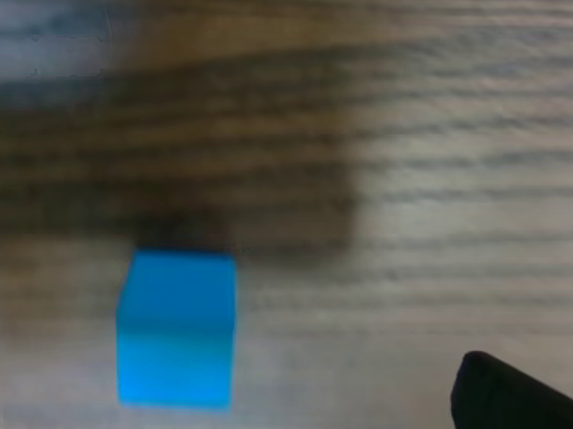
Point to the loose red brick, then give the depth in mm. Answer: I can't see the loose red brick here.
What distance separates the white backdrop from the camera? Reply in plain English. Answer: I'd need a view that shows the white backdrop, and this one doesn't.
